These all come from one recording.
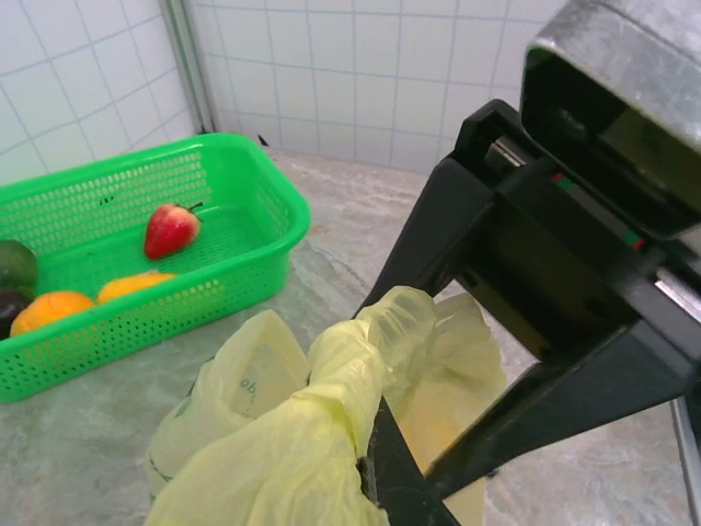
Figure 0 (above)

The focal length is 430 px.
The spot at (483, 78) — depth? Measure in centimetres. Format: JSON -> {"result_cm": 61.9}
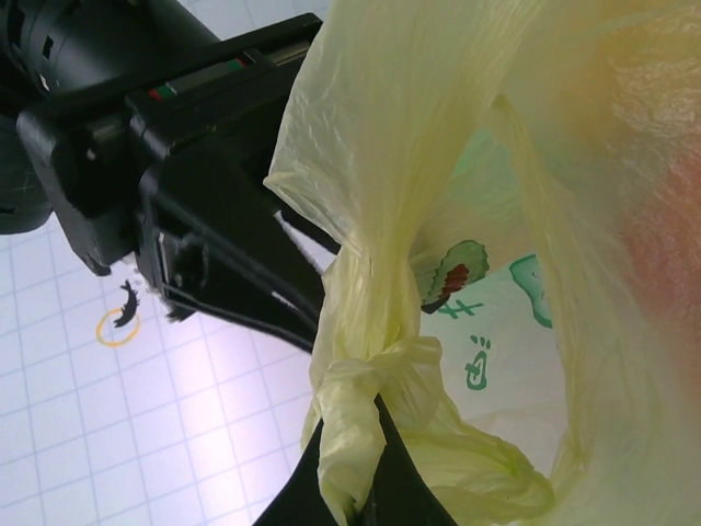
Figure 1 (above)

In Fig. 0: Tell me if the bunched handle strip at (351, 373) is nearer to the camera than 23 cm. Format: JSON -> {"result": true}
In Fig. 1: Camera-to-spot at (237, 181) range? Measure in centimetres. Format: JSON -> {"result_cm": 10.5}
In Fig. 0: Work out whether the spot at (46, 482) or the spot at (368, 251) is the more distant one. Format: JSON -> {"result": "spot at (368, 251)"}
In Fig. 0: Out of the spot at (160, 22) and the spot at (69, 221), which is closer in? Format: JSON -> {"result": "spot at (69, 221)"}
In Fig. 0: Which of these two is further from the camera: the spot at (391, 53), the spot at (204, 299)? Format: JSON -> {"result": "spot at (391, 53)"}
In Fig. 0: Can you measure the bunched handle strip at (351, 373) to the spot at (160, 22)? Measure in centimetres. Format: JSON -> {"result_cm": 78.3}
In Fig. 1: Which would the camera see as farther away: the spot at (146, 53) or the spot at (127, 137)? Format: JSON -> {"result": "spot at (146, 53)"}
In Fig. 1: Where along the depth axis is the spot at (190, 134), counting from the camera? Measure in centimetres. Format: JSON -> {"result_cm": 10.3}
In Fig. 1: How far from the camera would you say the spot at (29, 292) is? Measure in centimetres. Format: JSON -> {"result_cm": 74.7}
